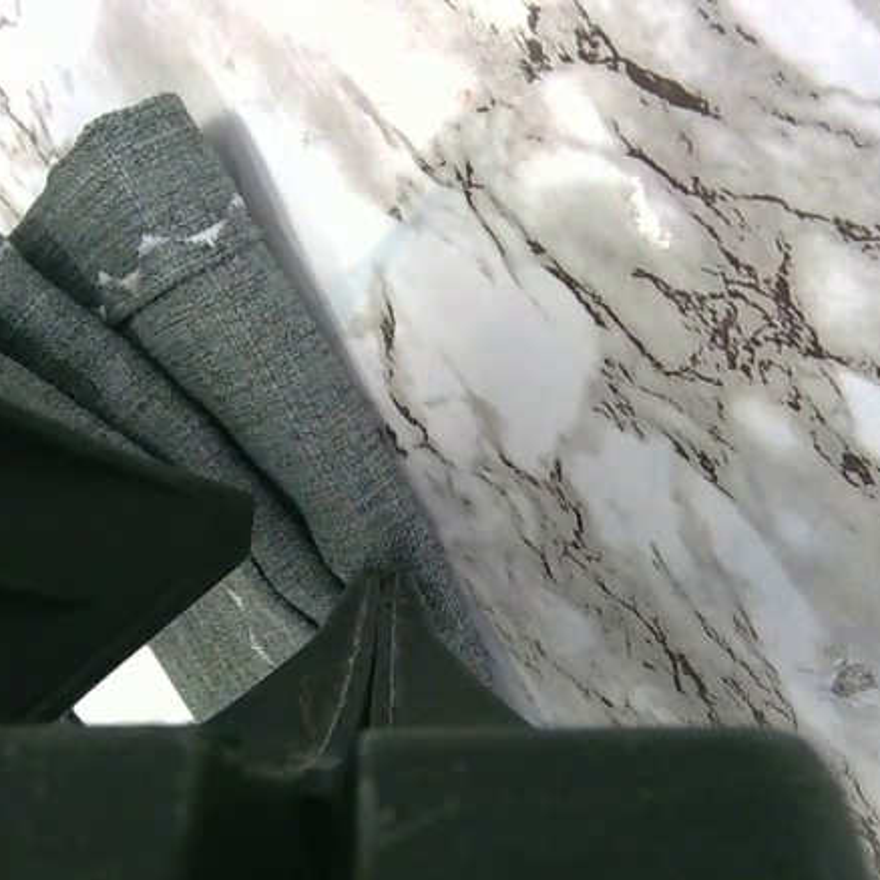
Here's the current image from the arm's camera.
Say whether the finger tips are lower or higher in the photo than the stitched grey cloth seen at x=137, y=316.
lower
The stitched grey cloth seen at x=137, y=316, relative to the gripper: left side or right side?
left
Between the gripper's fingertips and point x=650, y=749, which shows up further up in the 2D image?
the gripper's fingertips
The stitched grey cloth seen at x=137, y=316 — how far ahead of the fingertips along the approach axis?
36mm
